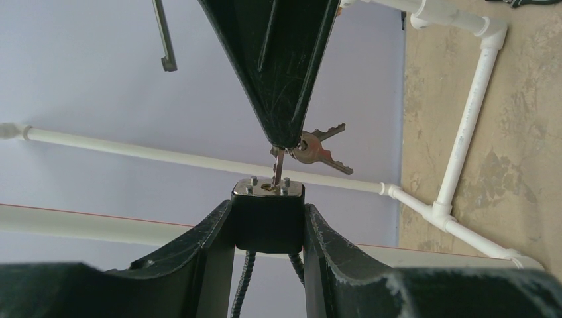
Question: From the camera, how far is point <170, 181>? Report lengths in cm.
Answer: Somewhere near 65.6 centimeters.

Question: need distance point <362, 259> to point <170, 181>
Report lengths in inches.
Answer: About 25.5 inches apart.

